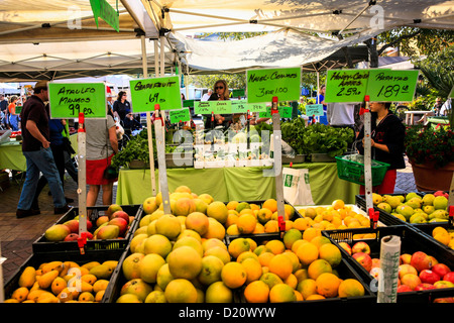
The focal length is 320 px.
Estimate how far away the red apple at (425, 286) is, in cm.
169.7
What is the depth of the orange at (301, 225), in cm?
219.9
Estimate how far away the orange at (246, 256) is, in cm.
171.4
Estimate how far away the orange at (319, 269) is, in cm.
167.6
